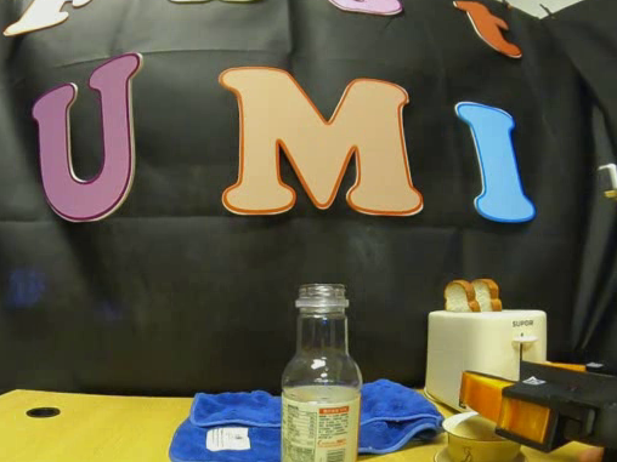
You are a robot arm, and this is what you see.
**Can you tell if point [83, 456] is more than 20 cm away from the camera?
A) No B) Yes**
B)

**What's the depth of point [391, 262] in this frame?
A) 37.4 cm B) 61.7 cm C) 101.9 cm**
B)

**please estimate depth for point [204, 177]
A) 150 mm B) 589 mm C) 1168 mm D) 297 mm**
B)

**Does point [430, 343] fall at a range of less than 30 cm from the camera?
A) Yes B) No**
B)

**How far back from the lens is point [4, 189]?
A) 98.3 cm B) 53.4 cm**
B)

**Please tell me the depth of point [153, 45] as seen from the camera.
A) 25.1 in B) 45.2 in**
A)

